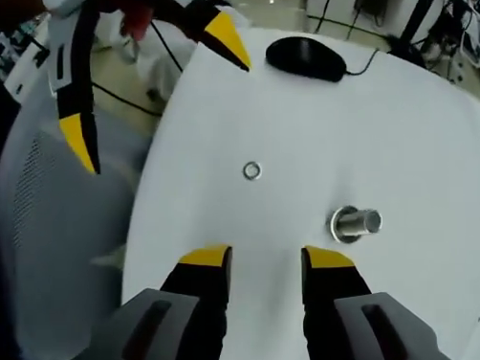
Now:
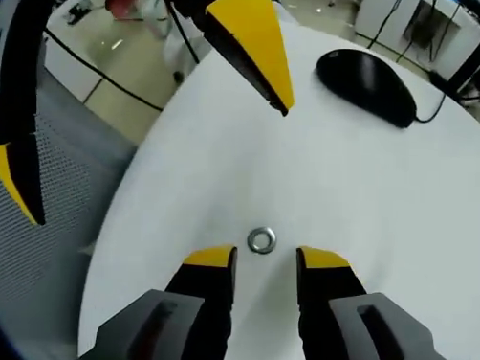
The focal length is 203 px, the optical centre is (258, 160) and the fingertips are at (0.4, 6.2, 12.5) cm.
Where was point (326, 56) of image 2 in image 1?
[271, 47]
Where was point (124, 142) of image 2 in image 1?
[140, 134]
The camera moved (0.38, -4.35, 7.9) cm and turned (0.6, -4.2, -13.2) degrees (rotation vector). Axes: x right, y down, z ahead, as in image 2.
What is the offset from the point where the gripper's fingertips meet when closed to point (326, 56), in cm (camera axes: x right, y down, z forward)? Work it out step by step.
In image 1: (271, 47)
Lens distortion: too large to triangulate
Depth by eye ≈ 16.9 cm
Right of the camera ≈ 6.5 cm
Down from the camera ≈ -9.9 cm
Offset = (right, down, depth) - fingertips = (6.5, -9.9, 16.9) - (0.4, 6.2, 12.5) = (6.1, -16.1, 4.4) cm
Between the fingers? no
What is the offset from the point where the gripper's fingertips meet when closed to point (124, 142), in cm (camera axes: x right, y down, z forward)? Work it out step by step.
In image 1: (140, 134)
Lens distortion: too large to triangulate
Depth by eye ≈ 15.8 cm
Right of the camera ≈ -12.3 cm
Down from the camera ≈ -1.7 cm
Offset = (right, down, depth) - fingertips = (-12.3, -1.7, 15.8) - (0.4, 6.2, 12.5) = (-12.7, -7.9, 3.3) cm
Between the fingers? no
